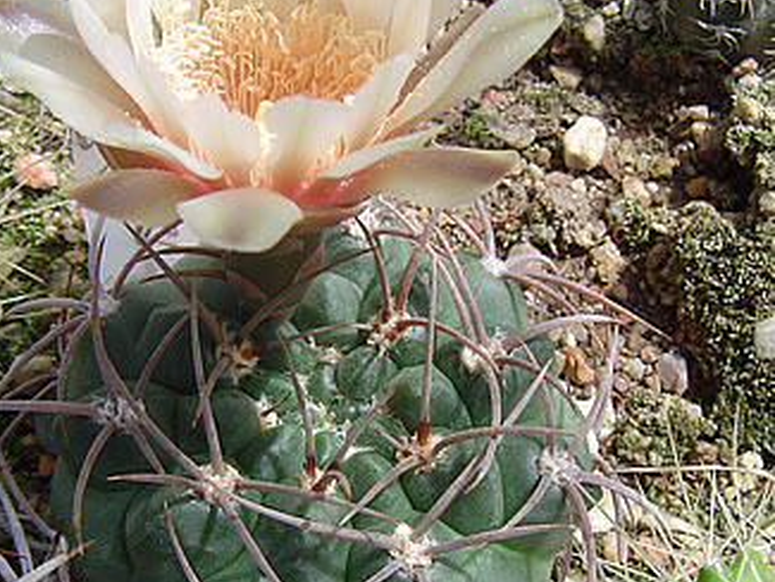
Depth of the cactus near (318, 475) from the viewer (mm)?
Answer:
211 millimetres
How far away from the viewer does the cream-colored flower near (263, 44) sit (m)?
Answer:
0.212 metres
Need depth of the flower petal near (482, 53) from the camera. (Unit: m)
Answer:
0.194 metres
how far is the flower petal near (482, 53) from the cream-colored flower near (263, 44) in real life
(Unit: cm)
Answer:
3.2 centimetres
